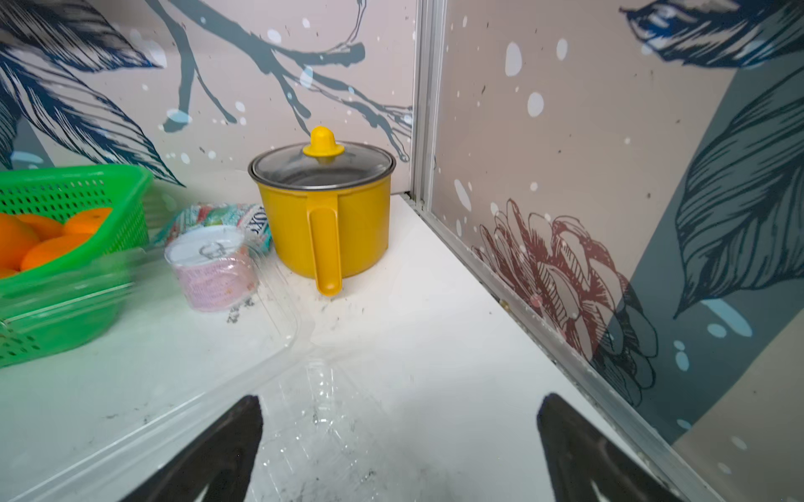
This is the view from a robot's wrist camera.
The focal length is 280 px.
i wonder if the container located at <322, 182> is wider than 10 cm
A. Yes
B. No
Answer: A.
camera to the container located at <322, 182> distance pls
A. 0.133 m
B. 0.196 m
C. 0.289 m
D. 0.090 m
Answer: C.
